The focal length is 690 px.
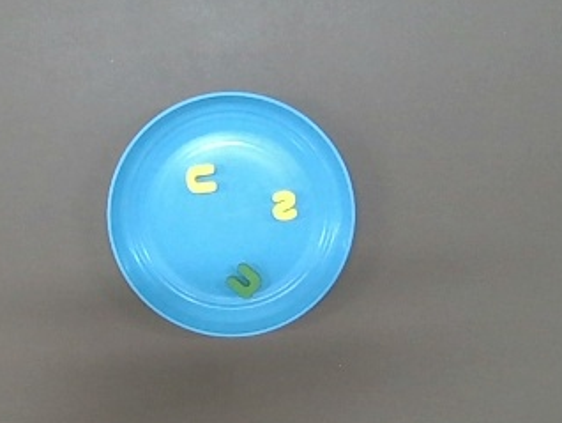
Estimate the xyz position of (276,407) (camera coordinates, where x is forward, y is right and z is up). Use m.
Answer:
(0.595, -0.005, -0.170)

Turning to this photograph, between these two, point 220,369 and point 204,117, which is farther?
point 220,369

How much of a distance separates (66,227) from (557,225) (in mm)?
408

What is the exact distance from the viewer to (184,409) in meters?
0.589

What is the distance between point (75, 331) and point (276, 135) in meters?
0.239

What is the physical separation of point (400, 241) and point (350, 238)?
0.054 meters

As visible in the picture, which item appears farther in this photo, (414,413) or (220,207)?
(414,413)

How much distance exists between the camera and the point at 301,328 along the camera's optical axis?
1.931 ft

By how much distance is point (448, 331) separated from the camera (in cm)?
60.1

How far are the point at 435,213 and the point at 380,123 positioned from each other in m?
0.088

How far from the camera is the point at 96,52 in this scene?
1.790ft

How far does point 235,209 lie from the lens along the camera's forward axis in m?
0.566

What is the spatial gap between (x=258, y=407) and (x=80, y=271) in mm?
194

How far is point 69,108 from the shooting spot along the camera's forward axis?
1.801 feet

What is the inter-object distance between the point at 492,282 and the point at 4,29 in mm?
455

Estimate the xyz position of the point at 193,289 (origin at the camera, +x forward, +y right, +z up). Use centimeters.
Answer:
(56.7, -7.3, -6.5)

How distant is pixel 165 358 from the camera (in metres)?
0.582

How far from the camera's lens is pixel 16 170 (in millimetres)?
551

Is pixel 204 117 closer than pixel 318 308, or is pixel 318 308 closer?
pixel 204 117

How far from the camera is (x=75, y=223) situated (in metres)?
0.561

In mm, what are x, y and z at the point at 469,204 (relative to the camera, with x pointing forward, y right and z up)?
(589, 153, 5)
